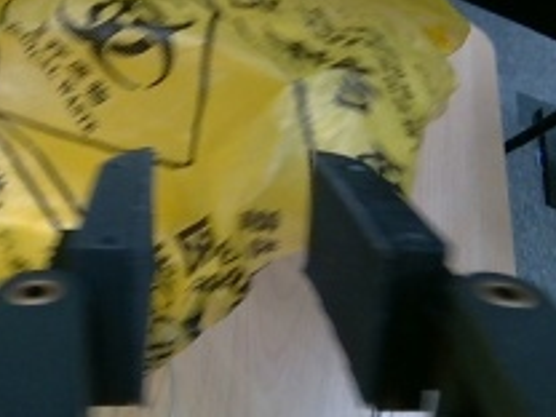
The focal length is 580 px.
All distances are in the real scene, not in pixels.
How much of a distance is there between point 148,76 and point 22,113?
0.104ft

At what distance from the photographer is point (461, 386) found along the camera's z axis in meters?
0.07

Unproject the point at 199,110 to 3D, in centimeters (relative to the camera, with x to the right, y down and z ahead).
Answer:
(-2.0, -2.5, 14.4)

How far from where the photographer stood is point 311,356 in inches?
11.00

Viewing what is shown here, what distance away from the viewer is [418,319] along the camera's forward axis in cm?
8.3

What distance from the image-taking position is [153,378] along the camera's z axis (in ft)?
0.81

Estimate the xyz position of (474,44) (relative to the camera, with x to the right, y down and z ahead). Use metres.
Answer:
(0.141, -0.121, 0.445)

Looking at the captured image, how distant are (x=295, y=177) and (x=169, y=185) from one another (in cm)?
3.2

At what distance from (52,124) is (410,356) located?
0.10 m

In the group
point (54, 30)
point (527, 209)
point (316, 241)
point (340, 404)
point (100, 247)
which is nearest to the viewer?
point (100, 247)

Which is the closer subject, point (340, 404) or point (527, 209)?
point (340, 404)

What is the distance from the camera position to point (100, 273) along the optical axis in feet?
0.23

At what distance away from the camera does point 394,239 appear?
0.08 m

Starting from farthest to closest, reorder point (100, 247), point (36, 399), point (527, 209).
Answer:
1. point (527, 209)
2. point (100, 247)
3. point (36, 399)

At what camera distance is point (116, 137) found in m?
0.14

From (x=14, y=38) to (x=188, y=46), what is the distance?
4.2 cm

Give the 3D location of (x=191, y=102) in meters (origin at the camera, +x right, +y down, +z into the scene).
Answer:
(-0.022, -0.026, 0.143)

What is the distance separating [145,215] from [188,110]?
69mm

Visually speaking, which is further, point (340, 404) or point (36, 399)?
point (340, 404)

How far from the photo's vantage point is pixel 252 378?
0.26 m

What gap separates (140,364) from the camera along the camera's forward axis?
0.243ft

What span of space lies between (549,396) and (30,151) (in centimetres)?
11.3

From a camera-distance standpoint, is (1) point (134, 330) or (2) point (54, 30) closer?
(1) point (134, 330)
